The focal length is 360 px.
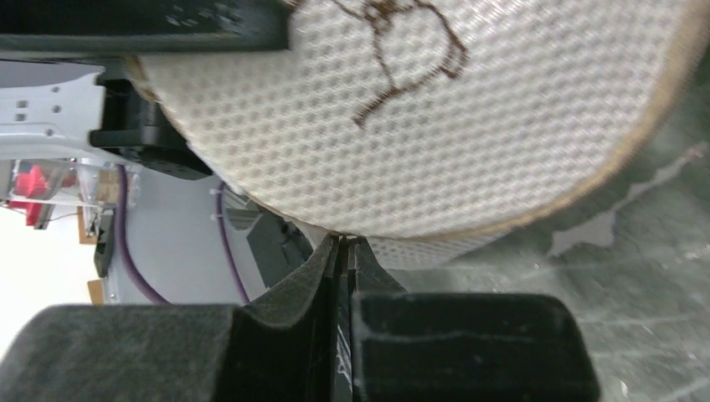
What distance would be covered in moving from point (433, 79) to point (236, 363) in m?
0.11

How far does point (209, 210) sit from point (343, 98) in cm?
38.1

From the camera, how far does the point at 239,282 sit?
1.275 feet

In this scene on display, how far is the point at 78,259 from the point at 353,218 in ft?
10.57

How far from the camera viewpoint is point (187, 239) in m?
0.48

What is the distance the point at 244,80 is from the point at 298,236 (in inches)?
9.11

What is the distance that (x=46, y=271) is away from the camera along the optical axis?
7.958 feet

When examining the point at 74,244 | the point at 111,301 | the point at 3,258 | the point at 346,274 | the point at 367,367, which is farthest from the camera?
the point at 74,244

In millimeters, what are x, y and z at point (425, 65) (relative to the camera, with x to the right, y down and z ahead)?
(21, -43, 117)

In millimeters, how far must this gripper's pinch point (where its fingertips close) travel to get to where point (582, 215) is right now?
135

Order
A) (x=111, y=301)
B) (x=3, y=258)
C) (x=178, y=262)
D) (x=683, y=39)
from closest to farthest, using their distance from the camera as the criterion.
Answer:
(x=683, y=39)
(x=178, y=262)
(x=111, y=301)
(x=3, y=258)

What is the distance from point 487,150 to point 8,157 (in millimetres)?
380

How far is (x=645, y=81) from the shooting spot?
129 millimetres

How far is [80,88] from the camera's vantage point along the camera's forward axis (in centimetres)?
27.5

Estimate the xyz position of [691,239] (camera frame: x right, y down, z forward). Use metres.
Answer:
(0.153, 0.019, 0.167)

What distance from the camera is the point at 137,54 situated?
101 mm

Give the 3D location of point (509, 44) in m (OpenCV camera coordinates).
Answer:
(0.048, -0.050, 0.116)

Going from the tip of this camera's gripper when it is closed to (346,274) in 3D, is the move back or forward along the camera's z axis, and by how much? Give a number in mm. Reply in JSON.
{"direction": "back", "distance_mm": 46}

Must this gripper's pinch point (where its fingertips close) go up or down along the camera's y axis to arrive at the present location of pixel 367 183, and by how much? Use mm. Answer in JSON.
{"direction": "up", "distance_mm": 25}

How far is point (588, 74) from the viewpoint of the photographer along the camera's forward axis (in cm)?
12.3

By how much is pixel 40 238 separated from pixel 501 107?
3.35 m

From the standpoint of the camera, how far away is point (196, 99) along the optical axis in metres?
0.12

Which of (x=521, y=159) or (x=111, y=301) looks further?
(x=111, y=301)

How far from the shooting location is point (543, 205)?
0.463 feet

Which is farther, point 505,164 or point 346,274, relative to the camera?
point 505,164

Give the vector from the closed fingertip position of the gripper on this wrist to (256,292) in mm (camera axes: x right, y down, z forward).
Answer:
(-101, 76, 220)
